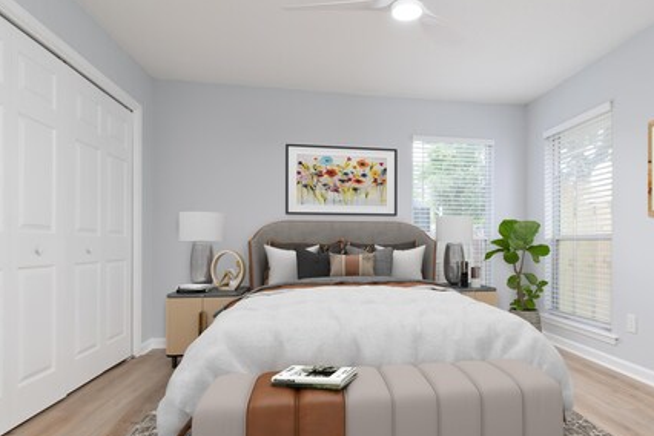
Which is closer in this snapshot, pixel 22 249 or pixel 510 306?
pixel 22 249

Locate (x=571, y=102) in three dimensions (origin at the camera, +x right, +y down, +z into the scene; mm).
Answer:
(2331, -1099, 4045)

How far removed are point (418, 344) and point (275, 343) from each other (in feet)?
2.15

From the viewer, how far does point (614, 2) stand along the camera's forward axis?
9.24 feet

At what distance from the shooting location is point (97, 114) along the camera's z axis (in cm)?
366

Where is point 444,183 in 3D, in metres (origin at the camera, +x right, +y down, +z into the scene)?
(1.31, -0.38, 4.85)

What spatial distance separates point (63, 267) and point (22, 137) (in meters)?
0.85

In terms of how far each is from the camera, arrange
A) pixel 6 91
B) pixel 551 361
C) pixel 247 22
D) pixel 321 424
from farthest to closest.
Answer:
pixel 247 22
pixel 6 91
pixel 551 361
pixel 321 424

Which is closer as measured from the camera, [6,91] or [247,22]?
[6,91]

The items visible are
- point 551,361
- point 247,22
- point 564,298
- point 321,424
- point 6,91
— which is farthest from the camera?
point 564,298

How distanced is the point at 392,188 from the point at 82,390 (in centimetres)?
318

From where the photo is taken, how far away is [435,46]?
3.61 m

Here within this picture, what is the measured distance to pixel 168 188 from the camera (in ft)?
15.4

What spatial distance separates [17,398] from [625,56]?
4673 millimetres

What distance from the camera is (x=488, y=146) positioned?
16.1 ft

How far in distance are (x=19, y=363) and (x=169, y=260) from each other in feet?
6.62

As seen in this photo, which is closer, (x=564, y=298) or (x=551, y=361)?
(x=551, y=361)

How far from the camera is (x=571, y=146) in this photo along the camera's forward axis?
4.10m

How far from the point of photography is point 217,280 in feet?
14.9

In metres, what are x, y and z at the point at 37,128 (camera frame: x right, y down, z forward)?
(-1.66, -0.51, 2.92)

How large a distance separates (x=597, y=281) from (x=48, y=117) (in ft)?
14.0

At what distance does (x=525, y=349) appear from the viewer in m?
1.98

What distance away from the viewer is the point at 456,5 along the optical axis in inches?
118
